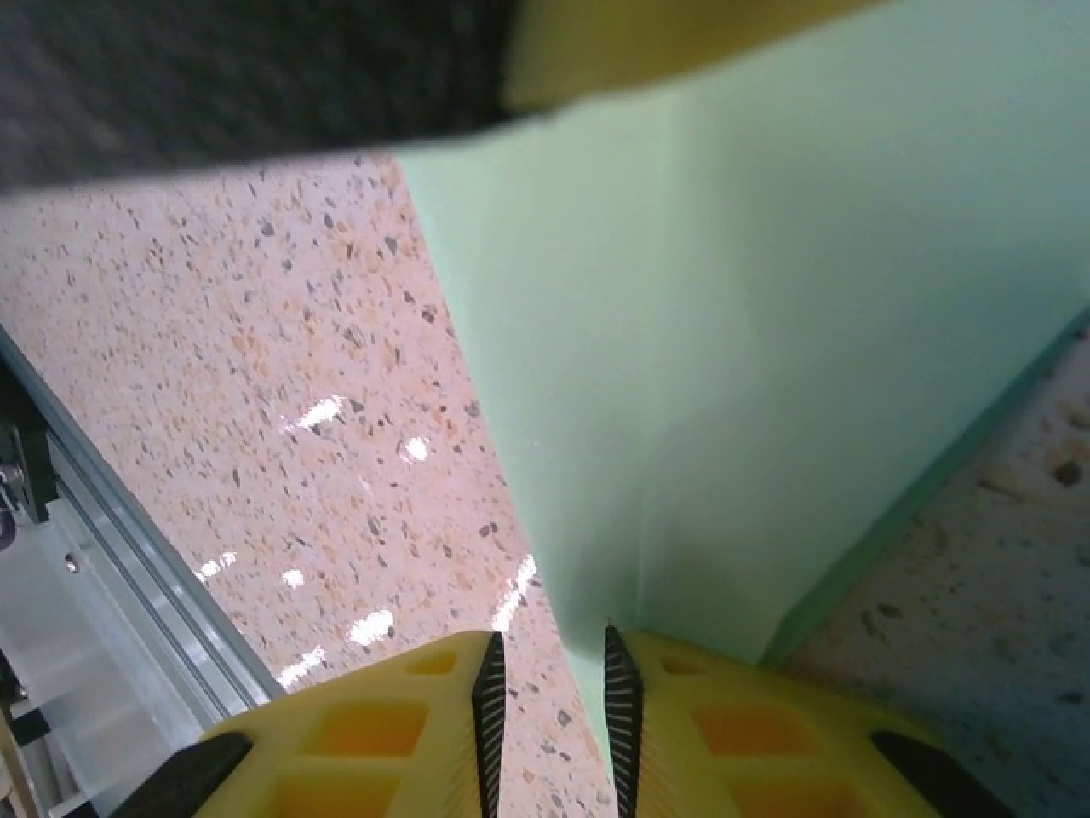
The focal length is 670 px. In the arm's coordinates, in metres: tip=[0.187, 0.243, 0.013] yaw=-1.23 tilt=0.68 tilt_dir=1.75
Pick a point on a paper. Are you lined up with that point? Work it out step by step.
Paper: at (767, 341)
Going straight down, the gripper lands at: (591, 633)
Gap right in the image ≈ 0.022 m
Gap up in the image ≈ 0.048 m
Image right, in the arm's axes = (cos(yaw), sin(yaw)) = (cos(-1.23), sin(-1.23)) = (0.334, -0.942)
Image up, in the arm's axes = (-sin(yaw), cos(yaw)) = (0.942, 0.334)
Move = gap right * image right + gap up * image up = 0.022 * (0.334, -0.942) + 0.048 * (0.942, 0.334) = (0.053, -0.005) m
Goal = tip + move = (0.187, 0.243) + (0.053, -0.005) = (0.240, 0.238) m
Length of the move = sqrt(0.053^2 + (-0.005)^2) = 0.053 m
Lined up (within 0.02 m)? 0.053 >= 0.02, so no
